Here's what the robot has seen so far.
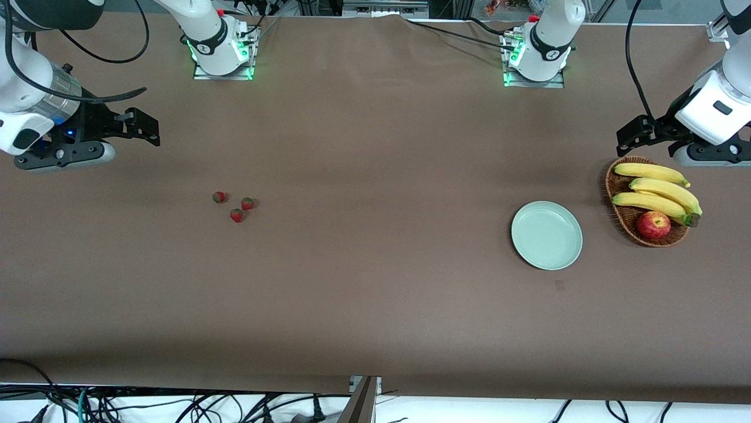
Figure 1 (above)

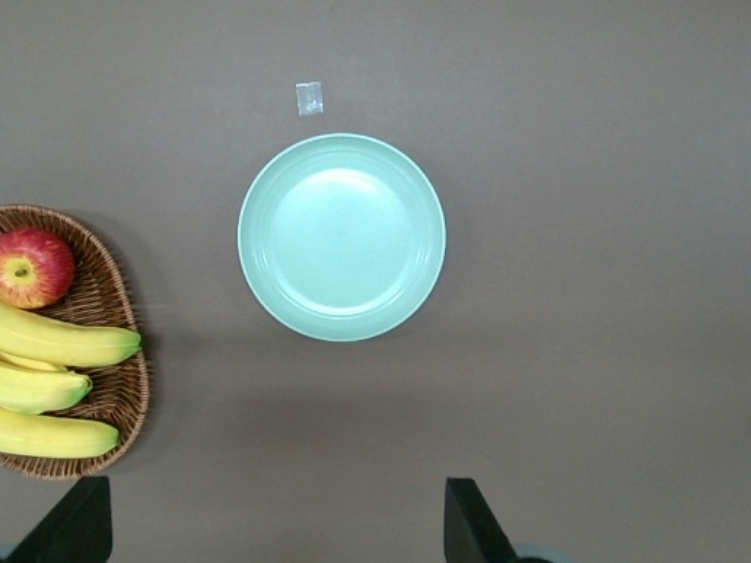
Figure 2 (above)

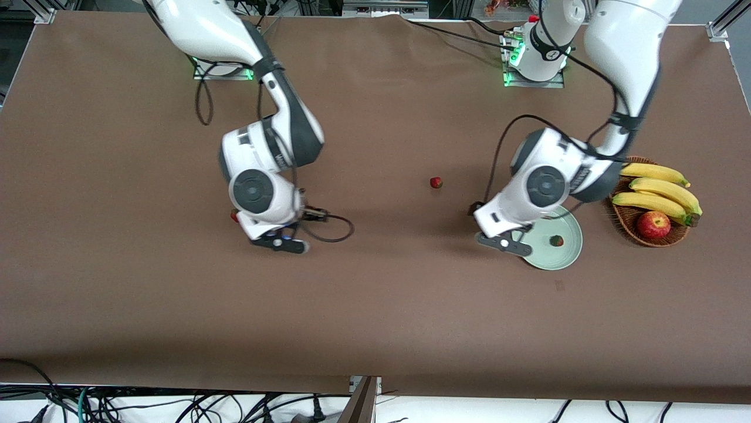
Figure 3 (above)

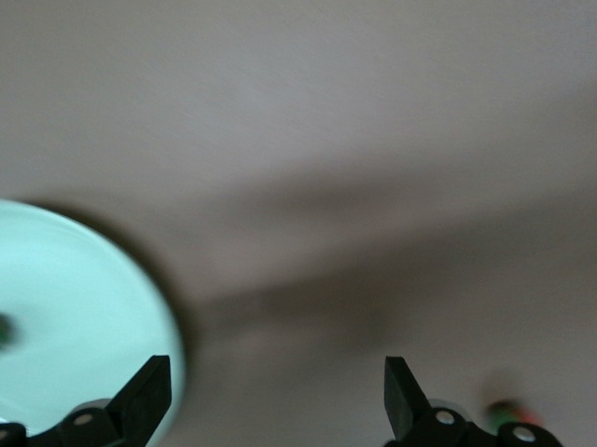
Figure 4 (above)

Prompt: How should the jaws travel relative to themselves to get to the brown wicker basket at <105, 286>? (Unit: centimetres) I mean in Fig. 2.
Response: left by 19.8; up by 1.7; forward by 39.8

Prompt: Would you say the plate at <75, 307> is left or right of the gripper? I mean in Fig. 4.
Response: left

